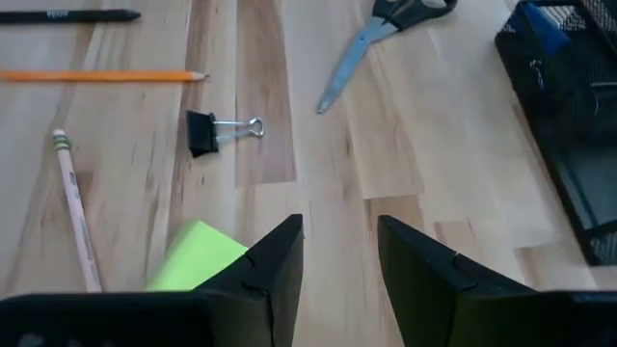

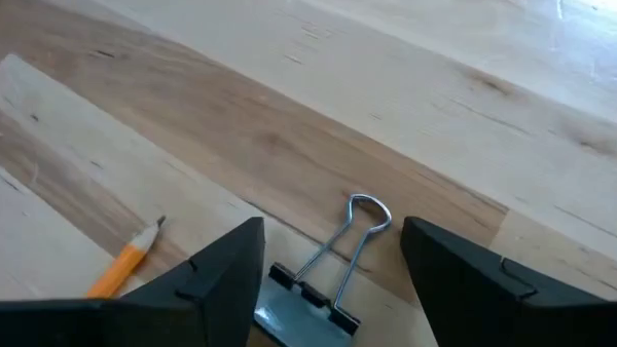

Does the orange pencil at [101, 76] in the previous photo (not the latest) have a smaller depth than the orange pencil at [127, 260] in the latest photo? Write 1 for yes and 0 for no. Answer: 0
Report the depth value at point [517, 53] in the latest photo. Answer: 0.107 m
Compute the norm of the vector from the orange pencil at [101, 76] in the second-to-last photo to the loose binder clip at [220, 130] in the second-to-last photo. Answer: 0.119 m
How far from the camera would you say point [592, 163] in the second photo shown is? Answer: 0.096 m
